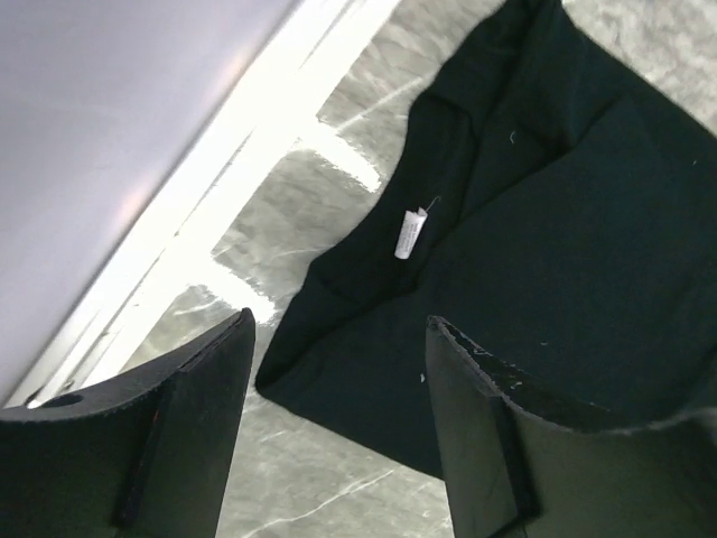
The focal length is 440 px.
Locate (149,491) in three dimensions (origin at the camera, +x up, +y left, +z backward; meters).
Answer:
(-0.038, 0.036, -0.076)

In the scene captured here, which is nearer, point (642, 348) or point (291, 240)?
point (291, 240)

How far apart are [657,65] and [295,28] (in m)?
0.23

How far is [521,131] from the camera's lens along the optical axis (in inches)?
10.77

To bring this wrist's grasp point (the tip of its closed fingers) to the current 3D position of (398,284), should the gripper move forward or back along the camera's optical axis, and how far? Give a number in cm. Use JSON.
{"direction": "forward", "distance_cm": 13.8}

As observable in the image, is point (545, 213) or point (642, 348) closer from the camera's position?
point (545, 213)

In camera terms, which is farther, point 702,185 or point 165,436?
point 702,185

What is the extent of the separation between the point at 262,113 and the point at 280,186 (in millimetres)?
45

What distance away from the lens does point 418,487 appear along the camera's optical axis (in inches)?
13.00

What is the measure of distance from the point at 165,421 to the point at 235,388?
0.04 m

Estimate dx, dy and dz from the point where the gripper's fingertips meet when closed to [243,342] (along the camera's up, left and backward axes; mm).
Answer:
(-4, 28, 16)

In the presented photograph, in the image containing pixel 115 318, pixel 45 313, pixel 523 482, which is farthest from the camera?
pixel 115 318

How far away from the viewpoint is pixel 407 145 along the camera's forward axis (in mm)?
277

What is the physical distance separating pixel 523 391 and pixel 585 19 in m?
0.29

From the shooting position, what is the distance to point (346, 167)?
277mm

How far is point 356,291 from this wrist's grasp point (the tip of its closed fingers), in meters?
0.14

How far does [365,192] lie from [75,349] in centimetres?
22.5

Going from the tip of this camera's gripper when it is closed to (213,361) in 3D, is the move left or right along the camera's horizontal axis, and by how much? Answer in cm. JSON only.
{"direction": "left", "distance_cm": 2.9}

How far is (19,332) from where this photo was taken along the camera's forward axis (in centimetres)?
25.2

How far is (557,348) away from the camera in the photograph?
0.31 metres

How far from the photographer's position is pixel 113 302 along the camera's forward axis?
28.6 cm

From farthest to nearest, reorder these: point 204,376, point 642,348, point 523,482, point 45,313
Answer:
point 642,348 → point 45,313 → point 204,376 → point 523,482

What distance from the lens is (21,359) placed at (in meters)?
0.28

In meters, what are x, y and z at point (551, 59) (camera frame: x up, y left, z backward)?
(0.123, -0.114, -0.253)

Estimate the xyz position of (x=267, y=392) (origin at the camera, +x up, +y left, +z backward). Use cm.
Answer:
(-8.2, 6.1, -29.6)

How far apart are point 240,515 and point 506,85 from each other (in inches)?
13.54

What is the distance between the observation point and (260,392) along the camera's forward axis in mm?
296
